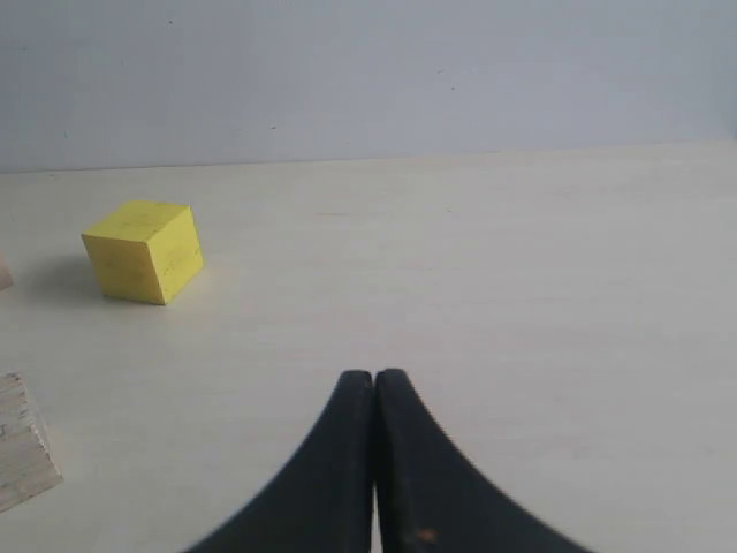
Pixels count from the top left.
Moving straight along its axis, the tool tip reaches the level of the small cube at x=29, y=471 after 6 inches.
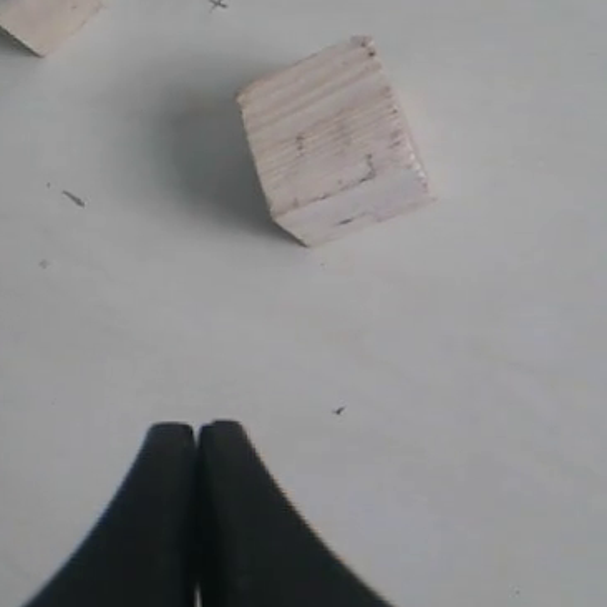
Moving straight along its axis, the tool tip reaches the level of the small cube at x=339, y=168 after 6 inches.
